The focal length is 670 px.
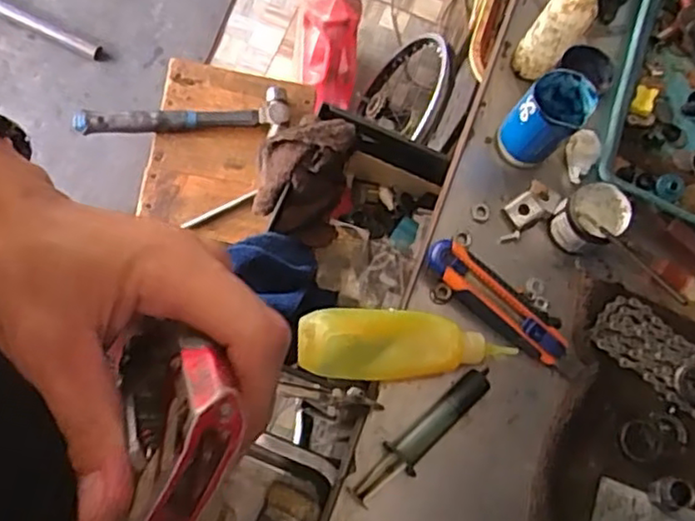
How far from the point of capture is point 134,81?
1582 mm

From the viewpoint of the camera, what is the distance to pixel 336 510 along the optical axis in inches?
20.96

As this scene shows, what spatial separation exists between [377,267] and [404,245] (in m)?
0.044

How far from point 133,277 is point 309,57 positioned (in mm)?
1362

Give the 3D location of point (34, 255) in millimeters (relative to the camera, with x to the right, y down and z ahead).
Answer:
(-110, -2, 229)

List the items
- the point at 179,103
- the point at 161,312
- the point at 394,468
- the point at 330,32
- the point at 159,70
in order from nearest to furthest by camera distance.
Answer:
the point at 161,312
the point at 394,468
the point at 179,103
the point at 330,32
the point at 159,70

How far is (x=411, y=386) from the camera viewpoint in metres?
0.576

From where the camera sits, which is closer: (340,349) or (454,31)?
(340,349)

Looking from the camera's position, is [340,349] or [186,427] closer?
[186,427]

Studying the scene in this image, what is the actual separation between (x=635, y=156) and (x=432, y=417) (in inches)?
12.62

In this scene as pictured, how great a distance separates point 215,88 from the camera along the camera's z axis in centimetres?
116.5

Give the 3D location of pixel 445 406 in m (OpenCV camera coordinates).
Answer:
(0.080, 0.119, 0.547)

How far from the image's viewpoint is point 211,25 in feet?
5.514

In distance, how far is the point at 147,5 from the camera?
165.7 centimetres

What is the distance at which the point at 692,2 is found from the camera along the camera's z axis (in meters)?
0.693

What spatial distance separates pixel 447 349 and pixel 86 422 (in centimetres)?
37.6

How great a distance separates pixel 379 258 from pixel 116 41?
1118mm

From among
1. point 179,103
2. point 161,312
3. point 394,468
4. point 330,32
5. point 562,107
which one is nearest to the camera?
point 161,312

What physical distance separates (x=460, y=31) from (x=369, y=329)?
4.733 ft

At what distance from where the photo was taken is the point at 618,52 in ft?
2.239

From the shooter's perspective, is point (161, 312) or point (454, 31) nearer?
point (161, 312)

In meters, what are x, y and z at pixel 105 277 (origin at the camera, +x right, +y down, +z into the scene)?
(-0.083, 0.006, 0.225)

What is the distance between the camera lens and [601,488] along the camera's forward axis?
22.03 inches
